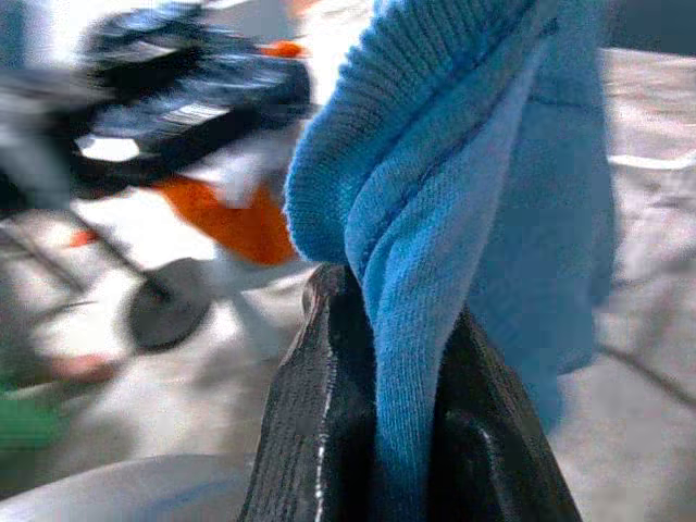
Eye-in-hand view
**how far is it the spot at [407, 468] to the spot at [488, 122]
Answer in mm.**
49 mm

**What is the distance between the camera and the spot at [305, 153]? Answer in mm.**
70 mm or so.

**Which one's further back, the spot at [687, 364] or the spot at [349, 210]?**
Looks like the spot at [687, 364].

